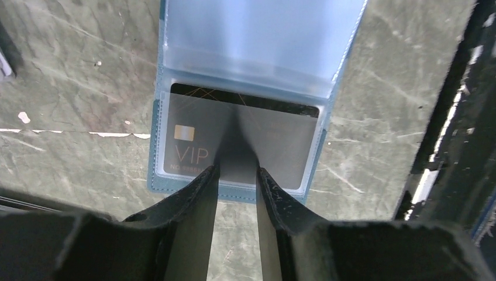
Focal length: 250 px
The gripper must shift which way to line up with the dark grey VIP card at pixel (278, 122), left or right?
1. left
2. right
2. right
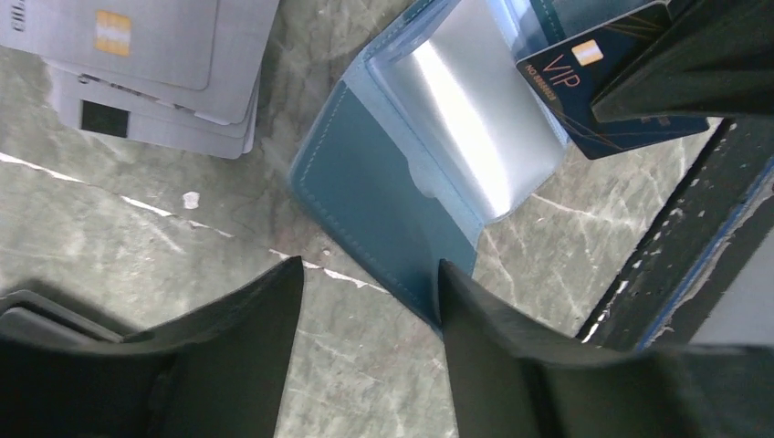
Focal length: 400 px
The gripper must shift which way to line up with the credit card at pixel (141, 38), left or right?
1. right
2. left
2. left
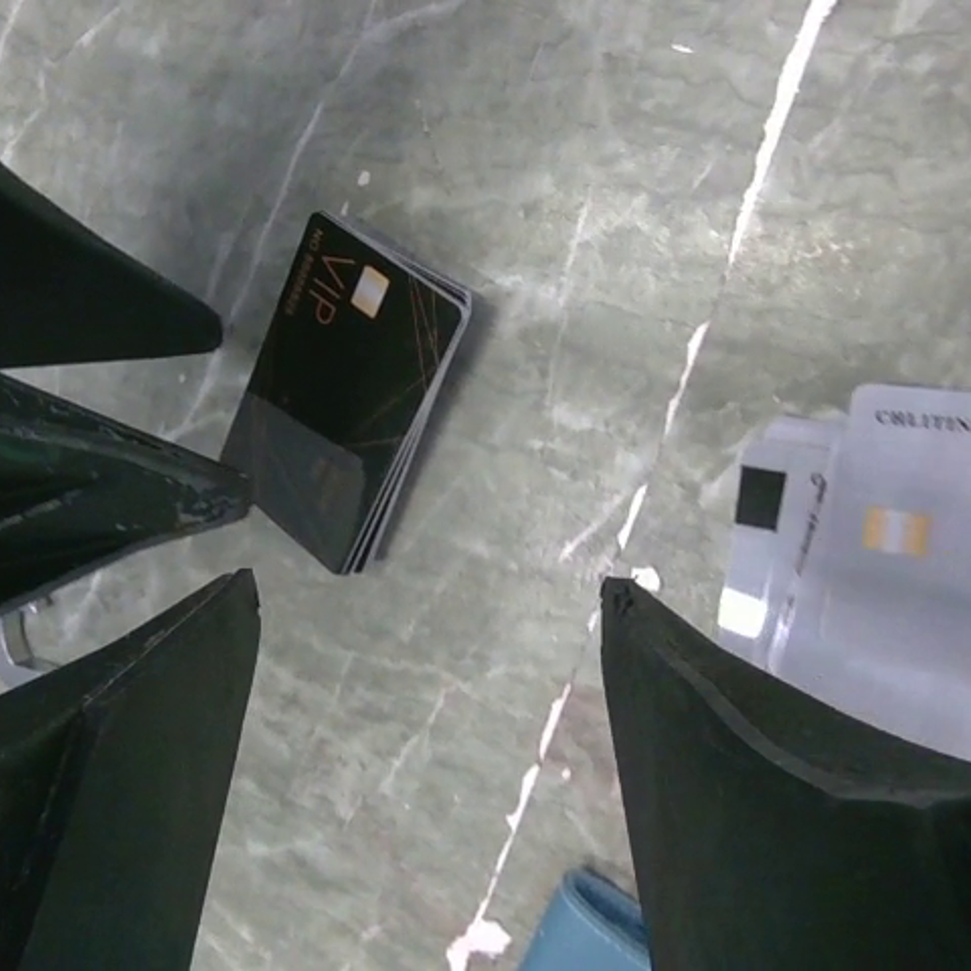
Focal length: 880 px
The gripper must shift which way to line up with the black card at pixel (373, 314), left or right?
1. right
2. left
2. left
